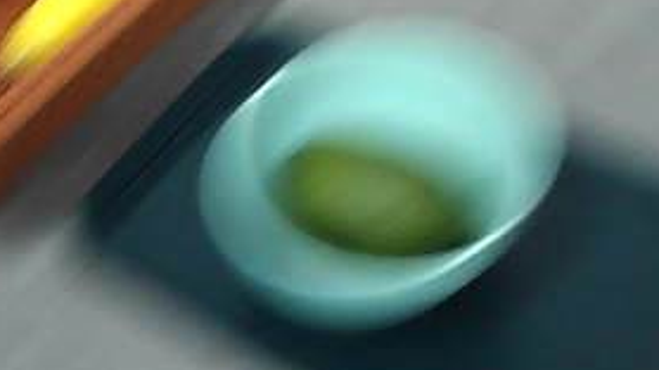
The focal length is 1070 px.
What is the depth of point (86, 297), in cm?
45.6
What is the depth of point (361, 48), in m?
0.444
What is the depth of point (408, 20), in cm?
54.3
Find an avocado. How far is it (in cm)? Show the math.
Position in the image: (373, 200)
Opposite edges: (358, 253), (390, 157)
Size in the image = √((390 - 358)² + (253 - 157)²) = 101 px
Actual size ≈ 3.9 cm
Depth = focal length × actual size / size in the image = 1070 × 3.9 / 101 = 41.3 cm
